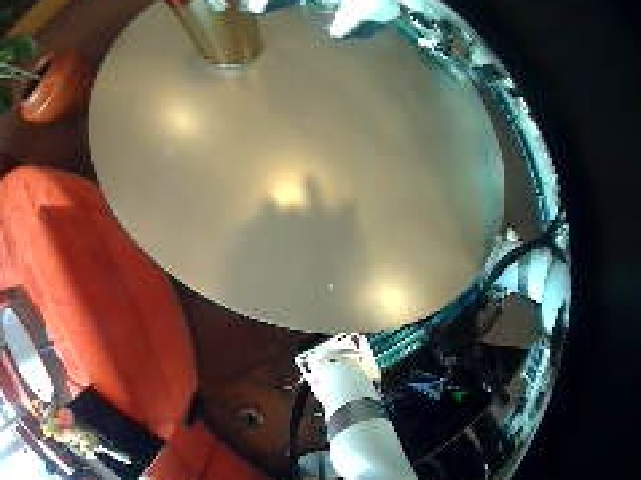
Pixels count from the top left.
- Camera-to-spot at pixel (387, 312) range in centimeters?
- 30.3 cm
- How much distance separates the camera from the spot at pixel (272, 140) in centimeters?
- 26.5 cm
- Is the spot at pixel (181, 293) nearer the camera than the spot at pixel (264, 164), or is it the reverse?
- the spot at pixel (264, 164)
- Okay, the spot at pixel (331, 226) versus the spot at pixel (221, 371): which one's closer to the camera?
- the spot at pixel (331, 226)
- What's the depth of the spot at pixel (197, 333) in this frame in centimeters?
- 87.7 cm
